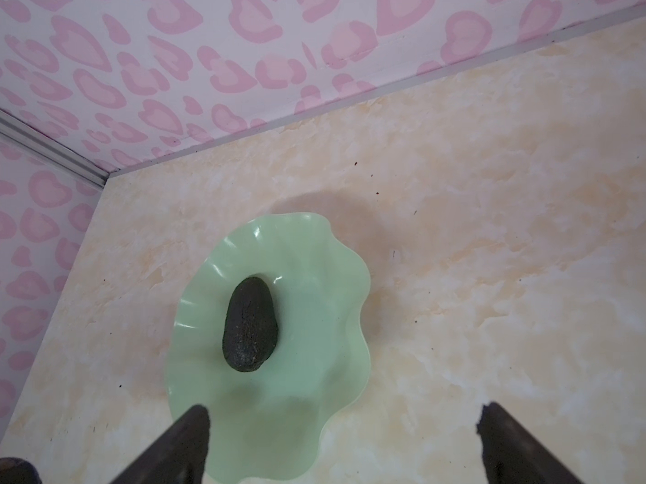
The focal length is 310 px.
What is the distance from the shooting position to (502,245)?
0.877 ft

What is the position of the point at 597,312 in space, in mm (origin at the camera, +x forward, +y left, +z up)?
(219, -209, -50)

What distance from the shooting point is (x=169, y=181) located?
0.578 m

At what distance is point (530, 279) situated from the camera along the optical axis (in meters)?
0.248

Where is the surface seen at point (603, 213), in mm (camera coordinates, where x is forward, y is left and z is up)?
(239, -233, 22)

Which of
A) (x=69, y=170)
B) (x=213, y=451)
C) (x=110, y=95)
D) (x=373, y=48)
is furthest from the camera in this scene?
(x=69, y=170)

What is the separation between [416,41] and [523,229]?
0.844 ft

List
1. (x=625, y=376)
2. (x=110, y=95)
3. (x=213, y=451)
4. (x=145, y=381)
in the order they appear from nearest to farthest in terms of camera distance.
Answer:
(x=625, y=376) < (x=213, y=451) < (x=145, y=381) < (x=110, y=95)

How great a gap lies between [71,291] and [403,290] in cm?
61.9

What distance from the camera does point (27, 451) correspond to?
0.481 metres

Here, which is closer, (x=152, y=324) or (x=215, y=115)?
(x=152, y=324)

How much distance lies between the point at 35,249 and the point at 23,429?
0.319 m

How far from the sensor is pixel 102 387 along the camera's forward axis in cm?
45.6

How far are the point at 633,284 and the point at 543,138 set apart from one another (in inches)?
5.67

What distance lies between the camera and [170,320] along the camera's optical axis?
438 millimetres

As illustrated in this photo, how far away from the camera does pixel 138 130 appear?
1.967ft

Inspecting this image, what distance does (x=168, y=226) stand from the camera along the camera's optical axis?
52.5cm

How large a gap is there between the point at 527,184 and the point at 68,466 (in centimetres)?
64.7

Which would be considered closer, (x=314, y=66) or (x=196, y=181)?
(x=314, y=66)

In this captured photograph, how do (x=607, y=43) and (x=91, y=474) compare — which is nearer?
(x=607, y=43)

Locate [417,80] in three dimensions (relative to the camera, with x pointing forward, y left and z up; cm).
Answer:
(39.2, -12.4, 19.6)

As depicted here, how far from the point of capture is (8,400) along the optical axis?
0.601 metres

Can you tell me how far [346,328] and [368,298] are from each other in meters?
0.045
